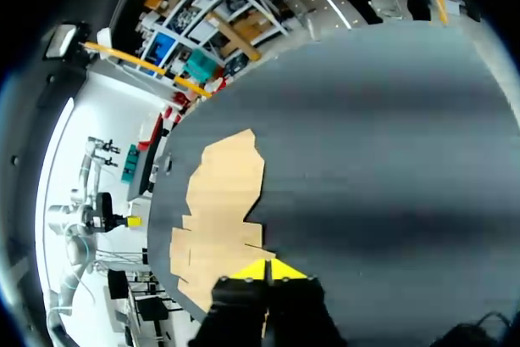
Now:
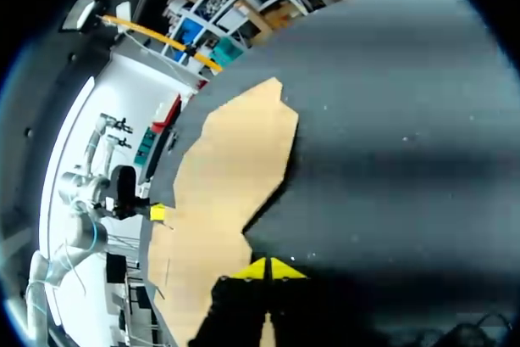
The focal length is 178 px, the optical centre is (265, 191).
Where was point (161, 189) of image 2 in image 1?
[167, 206]
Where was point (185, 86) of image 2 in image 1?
[158, 98]
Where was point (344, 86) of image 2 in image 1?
[285, 144]
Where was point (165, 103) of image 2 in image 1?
[147, 122]
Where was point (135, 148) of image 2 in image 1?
[121, 166]
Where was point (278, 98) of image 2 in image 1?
[252, 146]
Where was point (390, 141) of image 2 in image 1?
[302, 176]
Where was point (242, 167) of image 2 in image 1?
[237, 189]
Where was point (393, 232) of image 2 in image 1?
[302, 213]
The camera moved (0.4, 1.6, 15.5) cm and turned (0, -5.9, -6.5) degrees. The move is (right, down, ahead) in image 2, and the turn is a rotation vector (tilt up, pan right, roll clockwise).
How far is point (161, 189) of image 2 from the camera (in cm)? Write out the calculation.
Same point in image 1: (167, 206)
Lens distortion: too large to triangulate
Depth: about 45.0 cm
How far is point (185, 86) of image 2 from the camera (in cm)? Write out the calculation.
Same point in image 1: (158, 98)
Lens distortion: too large to triangulate
Depth: about 270.4 cm
